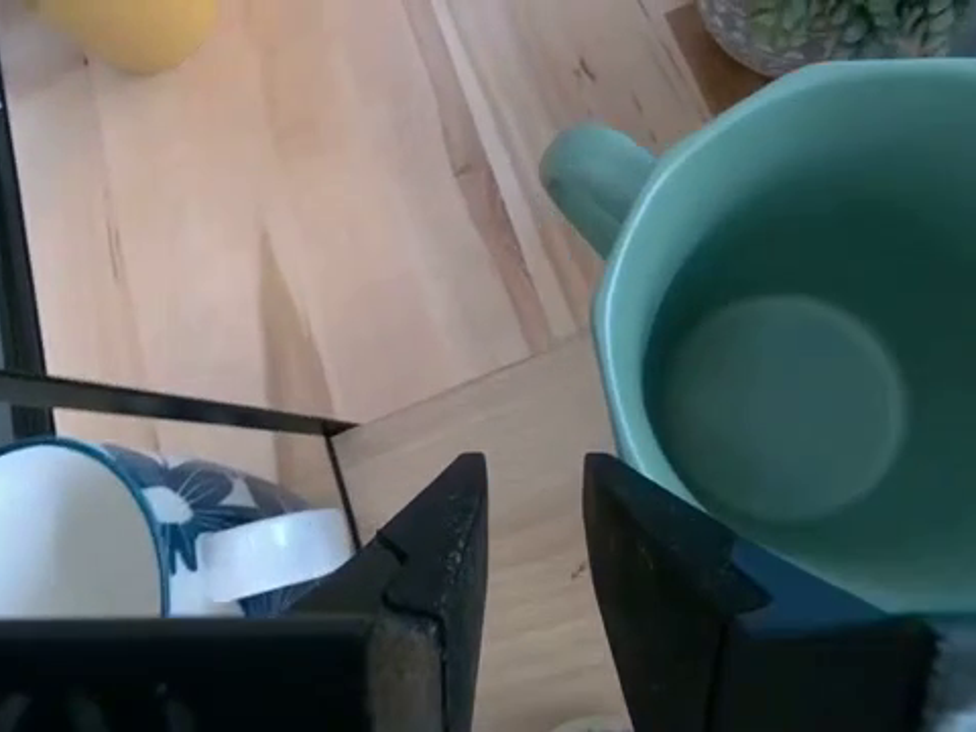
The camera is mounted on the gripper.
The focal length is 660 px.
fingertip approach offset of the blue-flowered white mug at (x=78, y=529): 48 millimeters
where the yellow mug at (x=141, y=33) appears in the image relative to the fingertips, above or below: above
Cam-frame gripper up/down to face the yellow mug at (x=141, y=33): up
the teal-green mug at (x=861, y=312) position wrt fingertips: right: 84 millimeters, up: 11 millimeters, forward: 66 millimeters
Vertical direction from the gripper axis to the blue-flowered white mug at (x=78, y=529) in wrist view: down
